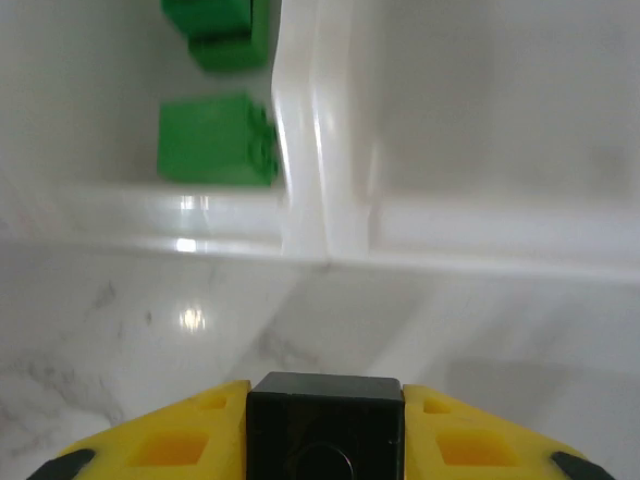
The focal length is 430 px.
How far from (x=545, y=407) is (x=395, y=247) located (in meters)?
0.084

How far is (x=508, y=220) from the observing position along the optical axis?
12.8 cm

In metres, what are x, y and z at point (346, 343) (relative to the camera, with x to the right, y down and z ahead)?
(0.011, 0.043, 0.176)

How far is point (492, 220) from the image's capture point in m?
0.130

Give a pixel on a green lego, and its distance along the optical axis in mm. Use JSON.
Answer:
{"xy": [216, 140], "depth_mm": 168}

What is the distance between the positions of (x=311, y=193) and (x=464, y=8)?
0.128 m

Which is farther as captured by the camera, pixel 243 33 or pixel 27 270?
pixel 27 270

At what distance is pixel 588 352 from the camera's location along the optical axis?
0.514 ft

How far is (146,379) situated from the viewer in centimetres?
19.2

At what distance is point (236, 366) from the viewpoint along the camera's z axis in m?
0.184

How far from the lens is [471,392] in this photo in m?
0.162

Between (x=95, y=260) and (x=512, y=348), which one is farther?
(x=95, y=260)

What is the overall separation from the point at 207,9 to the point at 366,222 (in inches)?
4.32

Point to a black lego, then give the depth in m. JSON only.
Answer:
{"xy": [323, 437], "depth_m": 0.083}

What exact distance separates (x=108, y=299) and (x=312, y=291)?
10.1cm

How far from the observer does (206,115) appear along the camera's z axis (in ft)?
0.562

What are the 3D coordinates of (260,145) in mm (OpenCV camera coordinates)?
(-24, -38, 171)

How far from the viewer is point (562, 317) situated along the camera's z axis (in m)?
0.161
